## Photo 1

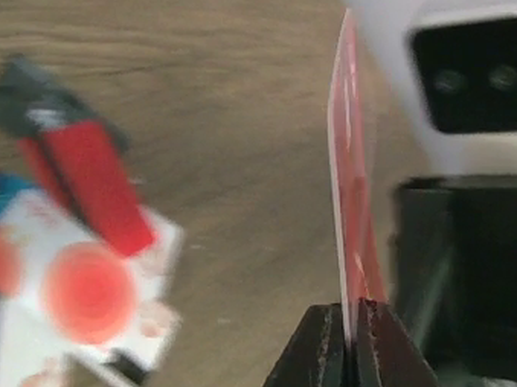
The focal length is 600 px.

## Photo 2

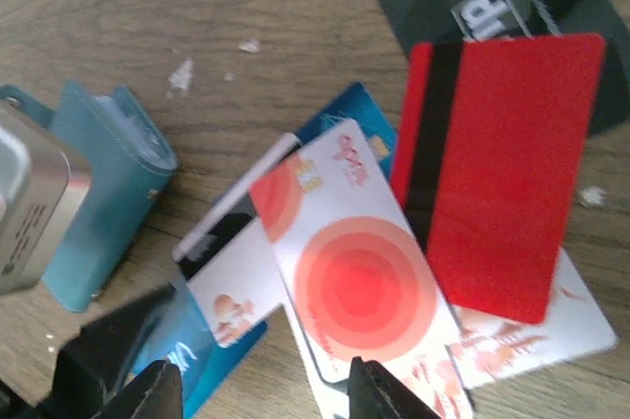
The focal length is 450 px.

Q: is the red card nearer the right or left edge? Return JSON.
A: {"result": "right"}
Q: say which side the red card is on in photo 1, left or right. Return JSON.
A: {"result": "left"}
